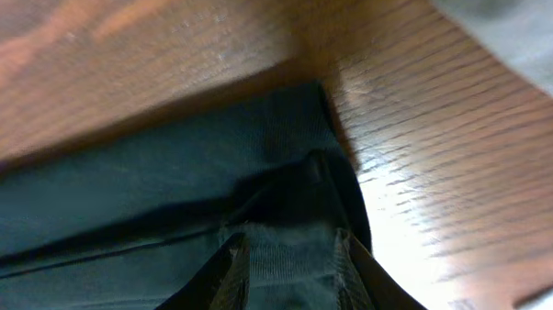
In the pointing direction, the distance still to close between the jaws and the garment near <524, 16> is 0.7 cm.
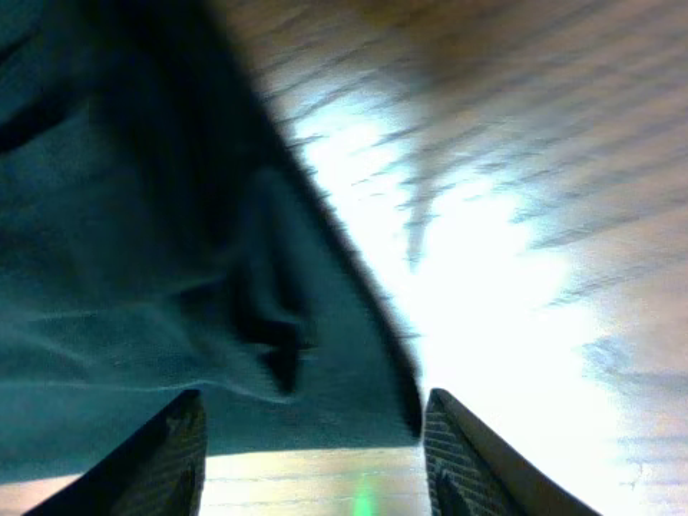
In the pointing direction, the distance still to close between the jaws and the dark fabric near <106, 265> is 1.8 cm.
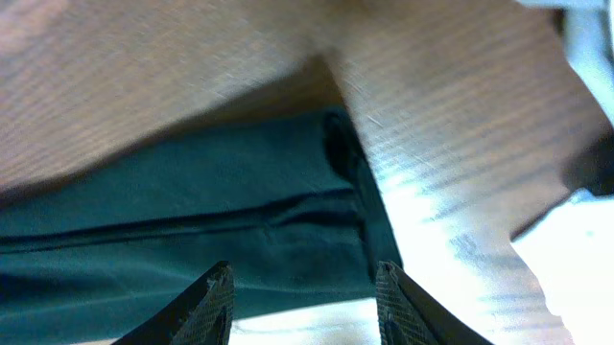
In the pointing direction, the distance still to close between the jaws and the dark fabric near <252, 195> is 7.5 cm.
